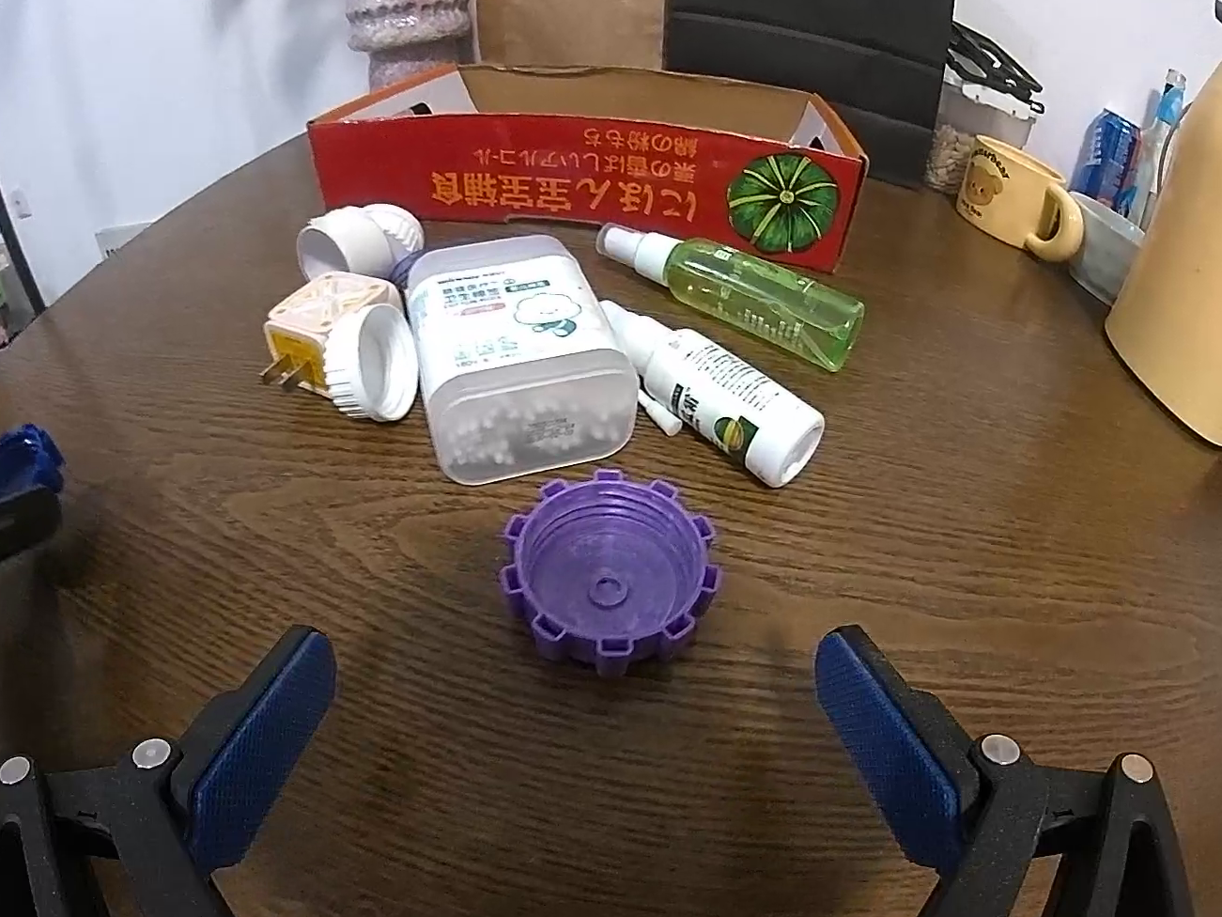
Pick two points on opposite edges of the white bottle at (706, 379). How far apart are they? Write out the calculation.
Physical size ~ 2.9 cm
Edges: (680, 423), (725, 349)
Size in the image = sqrt((725 - 680)**2 + (423 - 349)**2) = 87 px
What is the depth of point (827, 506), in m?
0.18
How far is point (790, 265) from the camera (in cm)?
29.2
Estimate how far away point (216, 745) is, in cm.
6.3
